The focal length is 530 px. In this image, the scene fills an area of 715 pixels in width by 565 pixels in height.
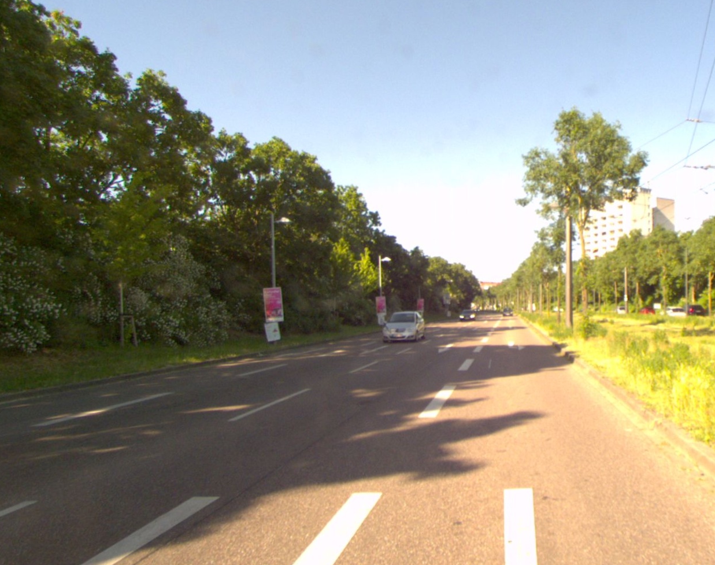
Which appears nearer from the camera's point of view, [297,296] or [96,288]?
[96,288]

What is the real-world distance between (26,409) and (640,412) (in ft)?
38.7

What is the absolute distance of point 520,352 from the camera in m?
18.4

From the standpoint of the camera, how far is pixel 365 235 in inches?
2322

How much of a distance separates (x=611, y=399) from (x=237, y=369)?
42.6 ft

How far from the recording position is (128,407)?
11.5 m

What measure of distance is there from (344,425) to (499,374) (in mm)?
5923

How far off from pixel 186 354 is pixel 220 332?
11.7ft

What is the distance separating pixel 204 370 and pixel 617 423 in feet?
47.1

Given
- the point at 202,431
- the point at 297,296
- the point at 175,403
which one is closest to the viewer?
the point at 202,431

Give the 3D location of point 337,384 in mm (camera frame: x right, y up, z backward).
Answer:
(-305, -2430, -12802)

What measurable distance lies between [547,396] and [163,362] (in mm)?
13055

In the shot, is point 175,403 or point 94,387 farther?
point 94,387

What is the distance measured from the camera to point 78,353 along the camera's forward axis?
1973 cm

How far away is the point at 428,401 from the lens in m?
9.68

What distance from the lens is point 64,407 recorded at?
12246 mm

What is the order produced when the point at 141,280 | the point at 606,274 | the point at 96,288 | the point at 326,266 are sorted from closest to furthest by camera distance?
the point at 96,288, the point at 141,280, the point at 326,266, the point at 606,274

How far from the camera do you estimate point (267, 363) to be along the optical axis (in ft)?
65.1

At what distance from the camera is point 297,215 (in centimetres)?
3268

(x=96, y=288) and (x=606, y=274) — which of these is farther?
(x=606, y=274)

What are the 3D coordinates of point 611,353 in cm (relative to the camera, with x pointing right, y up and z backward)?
(674, -186, -1267)

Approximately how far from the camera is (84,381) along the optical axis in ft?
49.9

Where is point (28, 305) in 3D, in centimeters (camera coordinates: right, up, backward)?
(-882, -74, -1779)
